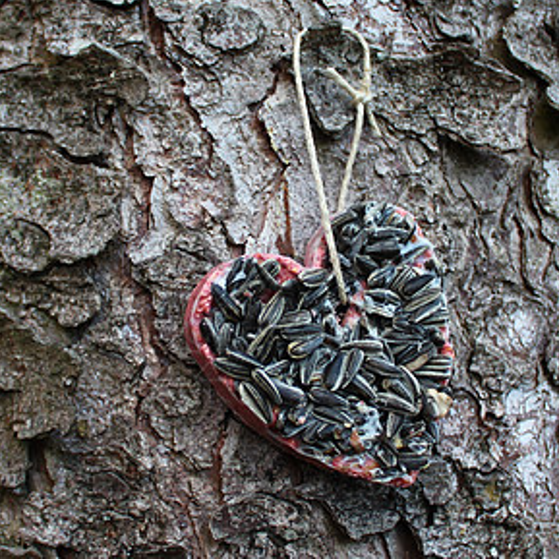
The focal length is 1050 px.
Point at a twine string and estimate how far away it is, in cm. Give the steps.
Pixel: (354, 144)
Endpoints: (341, 300), (343, 28)
Size in pixels = sqrt((343 - 341)^2 + (300 - 28)^2) = 272 px
Real size ≈ 8.9 cm
Distance from the camera = focal length * real size / size in pixels = 1050 * 8.9 / 272 = 34.4 cm
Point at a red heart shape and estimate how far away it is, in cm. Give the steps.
Pixel: (351, 320)
Endpoints: (209, 271), (434, 418)
Size in pixels = sqrt((434 - 209)^2 + (418 - 271)^2) = 269 px
Real size ≈ 8.2 cm
Distance from the camera = focal length * real size / size in pixels = 1050 * 8.2 / 269 = 32.0 cm
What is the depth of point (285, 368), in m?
0.321
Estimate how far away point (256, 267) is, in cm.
32.2
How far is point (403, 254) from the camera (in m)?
0.336
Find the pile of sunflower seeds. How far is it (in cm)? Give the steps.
Pixel: (337, 356)
Endpoints: (250, 258), (432, 453)
Size in pixels = sqrt((432 - 250)^2 + (453 - 258)^2) = 267 px
Real size ≈ 8.3 cm
Distance from the camera = focal length * real size / size in pixels = 1050 * 8.3 / 267 = 32.6 cm
